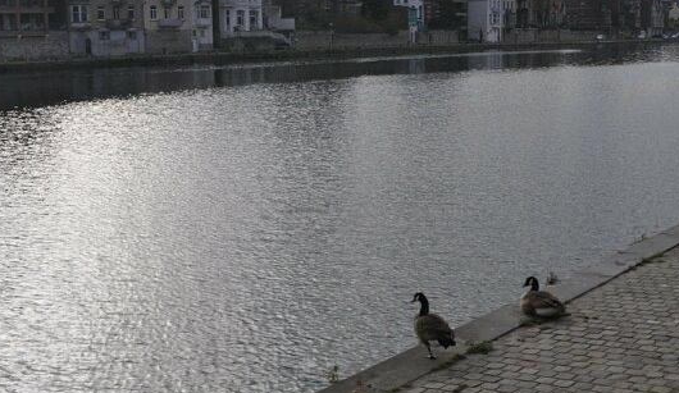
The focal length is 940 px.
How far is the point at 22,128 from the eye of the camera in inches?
1663

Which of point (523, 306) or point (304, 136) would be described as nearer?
point (523, 306)

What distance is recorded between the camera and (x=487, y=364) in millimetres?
10388

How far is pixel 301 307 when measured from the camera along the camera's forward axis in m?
14.8

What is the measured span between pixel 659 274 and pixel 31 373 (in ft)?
29.5

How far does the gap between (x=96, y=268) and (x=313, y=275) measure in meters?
4.27

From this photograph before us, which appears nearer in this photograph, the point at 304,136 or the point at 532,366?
the point at 532,366

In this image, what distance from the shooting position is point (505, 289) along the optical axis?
599 inches

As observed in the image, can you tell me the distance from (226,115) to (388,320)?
33467mm

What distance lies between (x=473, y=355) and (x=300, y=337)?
332 centimetres

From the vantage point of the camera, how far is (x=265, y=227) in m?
20.9

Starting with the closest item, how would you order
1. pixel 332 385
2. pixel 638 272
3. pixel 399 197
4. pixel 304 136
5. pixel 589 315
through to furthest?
pixel 332 385 → pixel 589 315 → pixel 638 272 → pixel 399 197 → pixel 304 136

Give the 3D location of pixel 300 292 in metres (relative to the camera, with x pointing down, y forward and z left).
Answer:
(1.58, 15.58, 0.63)

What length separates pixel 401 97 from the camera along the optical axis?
55.7 meters

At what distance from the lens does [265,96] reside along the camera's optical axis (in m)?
57.1

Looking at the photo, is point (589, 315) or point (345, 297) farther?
point (345, 297)

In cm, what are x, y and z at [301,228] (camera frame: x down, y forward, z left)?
(70, 2057, 80)

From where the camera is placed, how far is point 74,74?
3208 inches

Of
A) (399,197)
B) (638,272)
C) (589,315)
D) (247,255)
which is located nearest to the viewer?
(589,315)

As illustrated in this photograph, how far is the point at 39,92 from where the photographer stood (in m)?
63.0

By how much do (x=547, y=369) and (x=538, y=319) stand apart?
1953 mm

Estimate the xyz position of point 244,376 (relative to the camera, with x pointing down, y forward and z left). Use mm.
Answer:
(2261, 11930, 1182)

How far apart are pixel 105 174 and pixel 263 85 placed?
125 feet
